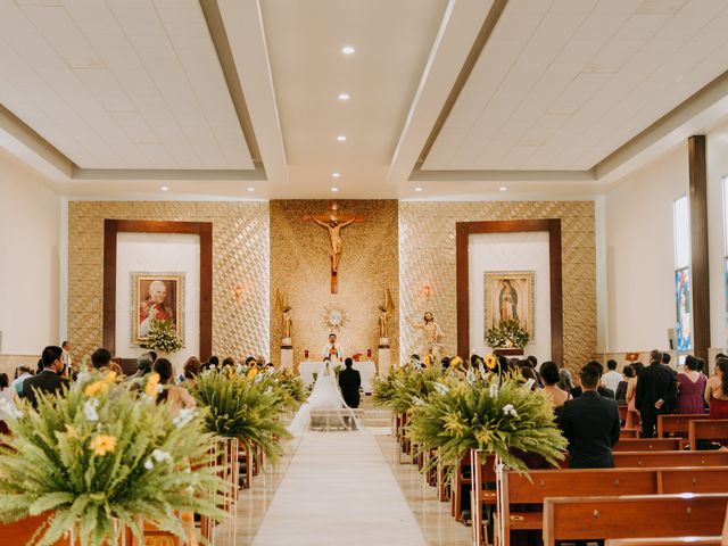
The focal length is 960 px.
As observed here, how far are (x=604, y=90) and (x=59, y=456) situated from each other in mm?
13665

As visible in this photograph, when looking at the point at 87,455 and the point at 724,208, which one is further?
the point at 724,208

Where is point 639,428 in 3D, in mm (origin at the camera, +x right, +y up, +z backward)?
(4012, -2258, -14008)

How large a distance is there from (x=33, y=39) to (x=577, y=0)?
7.15m

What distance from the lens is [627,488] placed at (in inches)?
234

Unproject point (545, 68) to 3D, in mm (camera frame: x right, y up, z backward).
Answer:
(2729, 3071, -14484)

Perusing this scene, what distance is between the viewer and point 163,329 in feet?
77.8

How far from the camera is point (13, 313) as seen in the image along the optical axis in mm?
20250

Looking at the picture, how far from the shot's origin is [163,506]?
11.4ft

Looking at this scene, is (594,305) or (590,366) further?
(594,305)

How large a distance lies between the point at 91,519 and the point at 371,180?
19.8 m

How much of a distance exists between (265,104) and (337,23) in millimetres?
3022

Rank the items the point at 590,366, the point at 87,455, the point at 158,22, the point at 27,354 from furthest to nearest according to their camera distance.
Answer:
the point at 27,354 > the point at 158,22 > the point at 590,366 > the point at 87,455

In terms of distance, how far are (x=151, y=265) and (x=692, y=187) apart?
13.2m

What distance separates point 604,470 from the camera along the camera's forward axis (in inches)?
232

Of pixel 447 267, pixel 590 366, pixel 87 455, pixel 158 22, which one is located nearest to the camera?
pixel 87 455

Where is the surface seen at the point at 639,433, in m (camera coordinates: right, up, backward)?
(3.71, -2.16, -12.94)

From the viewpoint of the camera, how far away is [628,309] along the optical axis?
22578 mm

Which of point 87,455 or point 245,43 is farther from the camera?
point 245,43

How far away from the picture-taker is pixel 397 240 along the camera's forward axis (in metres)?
25.0

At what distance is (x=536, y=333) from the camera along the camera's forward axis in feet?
79.8

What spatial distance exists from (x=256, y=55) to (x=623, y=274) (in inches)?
499

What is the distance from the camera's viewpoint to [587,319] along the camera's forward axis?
2417 cm
